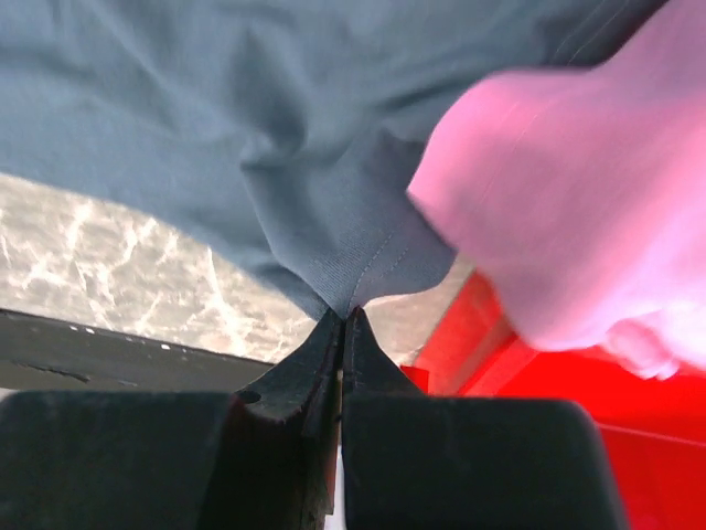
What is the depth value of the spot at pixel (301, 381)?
84 mm
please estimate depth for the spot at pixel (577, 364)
281 mm
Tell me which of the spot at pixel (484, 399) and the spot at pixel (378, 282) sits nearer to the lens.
The spot at pixel (484, 399)
